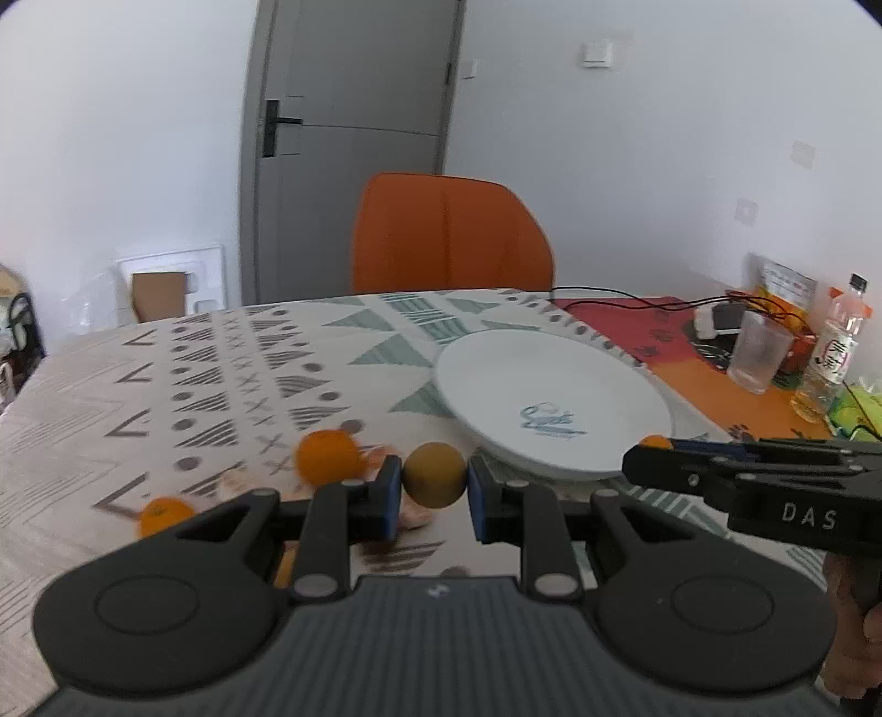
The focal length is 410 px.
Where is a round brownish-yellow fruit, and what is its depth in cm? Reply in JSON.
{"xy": [435, 482], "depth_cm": 13.5}
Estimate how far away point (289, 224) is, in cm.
149.5
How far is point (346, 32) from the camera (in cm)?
117.6
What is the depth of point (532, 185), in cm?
123.2
